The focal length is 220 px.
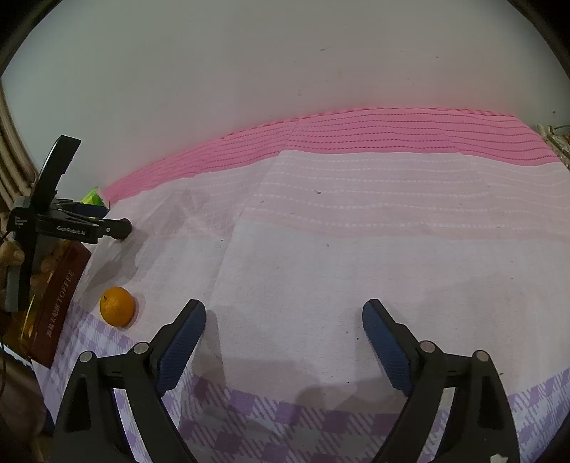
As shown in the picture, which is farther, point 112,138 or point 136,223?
point 112,138

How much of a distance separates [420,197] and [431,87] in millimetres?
267

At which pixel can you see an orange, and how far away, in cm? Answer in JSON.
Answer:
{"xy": [118, 306], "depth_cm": 14.7}

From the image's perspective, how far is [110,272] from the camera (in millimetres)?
218

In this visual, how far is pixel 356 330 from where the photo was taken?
0.109 m

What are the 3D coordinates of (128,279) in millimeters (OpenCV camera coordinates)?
(-173, 41, 197)

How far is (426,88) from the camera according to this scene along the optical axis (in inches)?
9.32

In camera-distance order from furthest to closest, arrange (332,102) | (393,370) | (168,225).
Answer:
(332,102), (168,225), (393,370)

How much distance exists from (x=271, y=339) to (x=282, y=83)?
374mm

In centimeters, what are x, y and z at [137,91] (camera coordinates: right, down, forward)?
(-32.8, -33.9, 31.9)

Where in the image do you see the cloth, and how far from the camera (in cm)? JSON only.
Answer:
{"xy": [356, 249], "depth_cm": 14.4}

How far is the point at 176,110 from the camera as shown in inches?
14.29

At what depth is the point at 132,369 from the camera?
0.053 m

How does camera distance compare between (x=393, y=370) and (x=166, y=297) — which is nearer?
(x=393, y=370)

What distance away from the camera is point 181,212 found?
24.5 cm

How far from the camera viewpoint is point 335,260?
143 mm

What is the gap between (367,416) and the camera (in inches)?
3.03

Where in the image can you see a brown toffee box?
(57, 303)

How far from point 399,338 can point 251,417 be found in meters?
0.085

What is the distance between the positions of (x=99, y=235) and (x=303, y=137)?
282 millimetres
